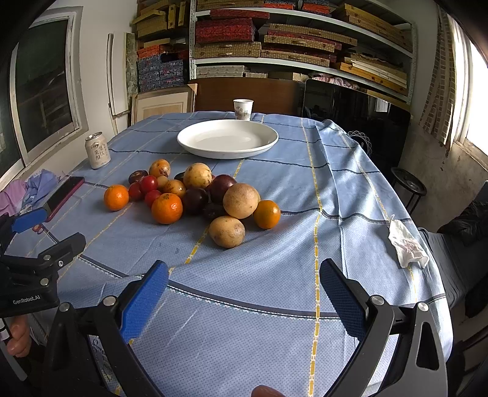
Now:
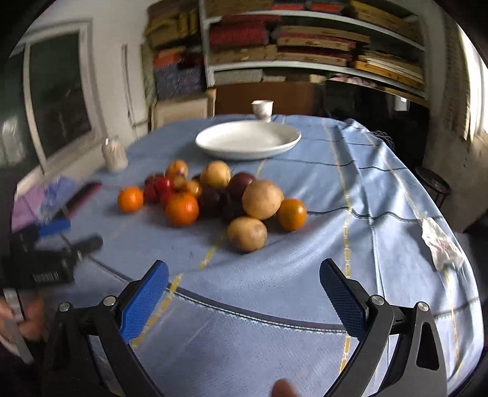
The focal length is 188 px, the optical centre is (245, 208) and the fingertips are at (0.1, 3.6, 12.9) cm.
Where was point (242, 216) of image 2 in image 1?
[223, 216]
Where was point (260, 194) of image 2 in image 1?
[239, 196]
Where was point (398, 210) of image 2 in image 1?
[367, 212]
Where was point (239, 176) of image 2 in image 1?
[220, 177]
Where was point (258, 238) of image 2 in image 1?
[237, 236]
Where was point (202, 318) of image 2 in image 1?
[192, 307]
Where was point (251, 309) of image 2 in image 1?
[233, 298]
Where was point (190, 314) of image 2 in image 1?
[181, 304]
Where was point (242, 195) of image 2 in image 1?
[223, 197]
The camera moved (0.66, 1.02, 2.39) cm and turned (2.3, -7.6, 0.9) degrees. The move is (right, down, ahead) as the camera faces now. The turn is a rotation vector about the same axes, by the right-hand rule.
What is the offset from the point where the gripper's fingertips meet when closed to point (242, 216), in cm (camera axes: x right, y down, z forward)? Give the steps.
Match in image 1: (223, 216)
Lens distortion: small
Corrected for the turn = (223, 216) rotated by (-2.3, 7.6, -0.9) degrees = (248, 224)
Shift in y = 224 − 216 = 8 px, too small to triangulate
Depth by eye ≈ 20.8 cm
Right of the camera = (x − centre x) × depth ÷ focal length = (242 − 245) × 20.8 ÷ 188 = -0.3 cm
Down from the camera = (y − centre y) × depth ÷ focal length = (216 − 208) × 20.8 ÷ 188 = 0.9 cm
Offset = (right, down, depth) − fingertips = (-0.3, 0.9, 20.8) − (0.1, 3.6, 12.9) = (-0.4, -2.7, 7.9) cm
Between the fingers? no
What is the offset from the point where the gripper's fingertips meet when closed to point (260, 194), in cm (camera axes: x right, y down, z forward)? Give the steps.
Match in image 1: (239, 196)
Lens distortion: small
Corrected for the turn = (239, 196) rotated by (-2.3, 7.6, -0.9) degrees = (264, 203)
Shift in y = 203 − 194 = 9 px, too small to triangulate
Depth by eye ≈ 19.4 cm
Right of the camera = (x − centre x) × depth ÷ focal length = (260 − 245) × 19.4 ÷ 188 = 1.5 cm
Down from the camera = (y − centre y) × depth ÷ focal length = (194 − 208) × 19.4 ÷ 188 = -1.4 cm
Offset = (right, down, depth) − fingertips = (1.5, -1.4, 19.4) − (0.1, 3.6, 12.9) = (1.4, -5.0, 6.5) cm
Between the fingers? no
